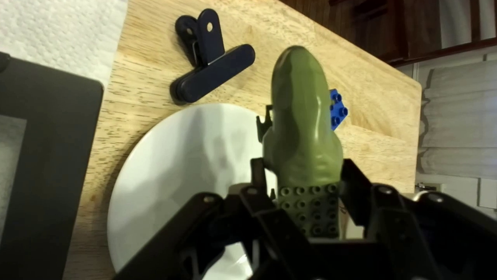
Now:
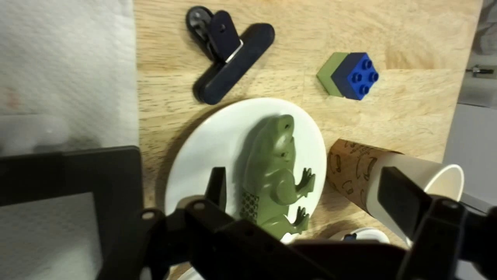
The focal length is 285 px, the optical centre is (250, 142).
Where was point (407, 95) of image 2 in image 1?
[372, 155]
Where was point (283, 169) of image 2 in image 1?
hidden
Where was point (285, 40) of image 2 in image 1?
[263, 71]
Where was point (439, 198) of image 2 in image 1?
on the gripper
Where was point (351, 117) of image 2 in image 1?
hidden
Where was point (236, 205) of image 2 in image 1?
hidden
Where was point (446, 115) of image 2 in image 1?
[408, 185]
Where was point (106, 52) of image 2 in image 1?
[90, 25]
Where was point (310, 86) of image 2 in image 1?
hidden
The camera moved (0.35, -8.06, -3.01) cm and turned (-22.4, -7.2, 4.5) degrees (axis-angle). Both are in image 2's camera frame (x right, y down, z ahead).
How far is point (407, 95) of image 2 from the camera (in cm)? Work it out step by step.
Match in image 1: (372, 155)
Lens distortion: small
Without the rotation = (372, 155) rotated by (22.4, 7.2, -4.5) degrees = (424, 23)
Parallax in y = 23 - 95 = -72 px
Pixels from centre = 23 - 142 = -119 px
Depth = (focal length * move down - pixels from centre * move ahead) / parallax = (285 * (-8.06) - (-119) * (-3.01)) / (-72) = (-2297.1 - 358.19) / (-72) = -2655.29 / (-72) = 36.9 cm
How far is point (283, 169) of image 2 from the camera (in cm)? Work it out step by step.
Match in image 1: hidden, so can't triangulate
Depth: about 24.4 cm
